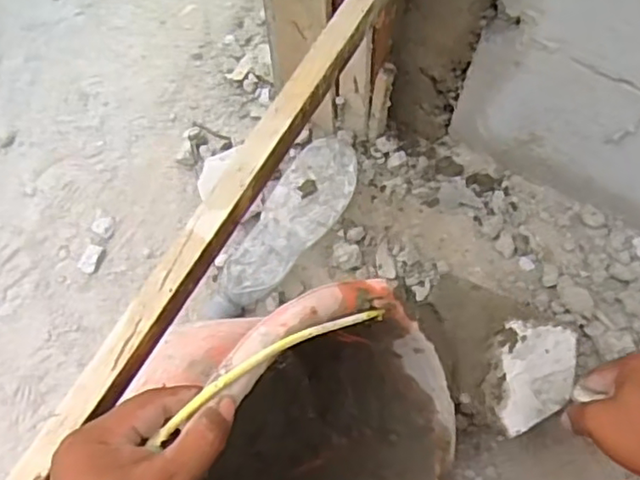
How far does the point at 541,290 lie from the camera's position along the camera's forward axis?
692 millimetres

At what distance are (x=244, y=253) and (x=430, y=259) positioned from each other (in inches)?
8.29

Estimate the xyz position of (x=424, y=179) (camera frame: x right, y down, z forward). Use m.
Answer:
(0.125, -0.072, 0.745)

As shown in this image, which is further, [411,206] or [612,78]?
[411,206]

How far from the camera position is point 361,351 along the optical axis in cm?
55.2

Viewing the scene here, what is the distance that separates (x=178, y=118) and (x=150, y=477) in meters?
0.560

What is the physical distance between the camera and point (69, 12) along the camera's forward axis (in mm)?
854

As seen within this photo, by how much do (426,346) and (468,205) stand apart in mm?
272

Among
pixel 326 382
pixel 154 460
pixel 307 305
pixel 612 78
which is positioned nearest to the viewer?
pixel 154 460

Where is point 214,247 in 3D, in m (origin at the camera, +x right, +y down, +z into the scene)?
(-0.067, 0.005, 0.399)

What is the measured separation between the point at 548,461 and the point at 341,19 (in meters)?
0.474

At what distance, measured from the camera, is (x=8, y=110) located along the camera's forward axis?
797 millimetres

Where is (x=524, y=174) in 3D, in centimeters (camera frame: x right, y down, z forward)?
(23.9, -7.7, 73.2)

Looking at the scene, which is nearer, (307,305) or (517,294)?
(307,305)

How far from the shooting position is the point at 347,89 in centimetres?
67.5

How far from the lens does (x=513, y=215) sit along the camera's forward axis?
73.0cm

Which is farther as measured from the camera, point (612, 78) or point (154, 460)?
point (612, 78)

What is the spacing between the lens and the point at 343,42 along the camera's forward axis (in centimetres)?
43.8

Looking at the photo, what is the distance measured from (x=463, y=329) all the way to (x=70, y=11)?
674 mm

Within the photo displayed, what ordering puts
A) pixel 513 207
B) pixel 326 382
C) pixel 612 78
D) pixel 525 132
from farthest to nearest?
1. pixel 513 207
2. pixel 525 132
3. pixel 326 382
4. pixel 612 78

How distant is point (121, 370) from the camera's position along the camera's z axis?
357 millimetres

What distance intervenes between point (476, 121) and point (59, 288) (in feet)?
1.656

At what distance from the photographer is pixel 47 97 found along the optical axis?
31.55 inches
